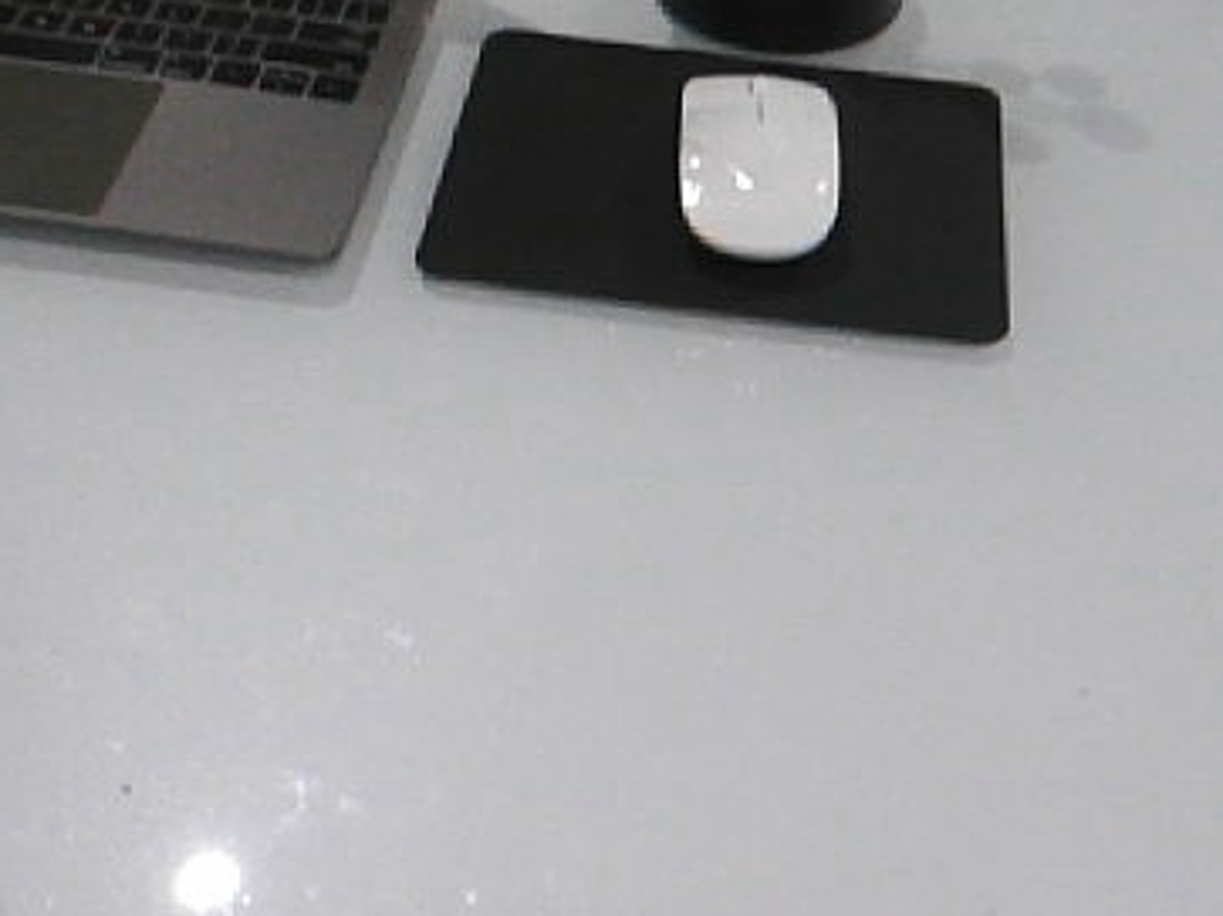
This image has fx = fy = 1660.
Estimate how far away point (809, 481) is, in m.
0.529
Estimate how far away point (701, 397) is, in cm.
55.2
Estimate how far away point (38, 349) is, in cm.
54.6
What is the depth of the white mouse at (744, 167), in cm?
59.5
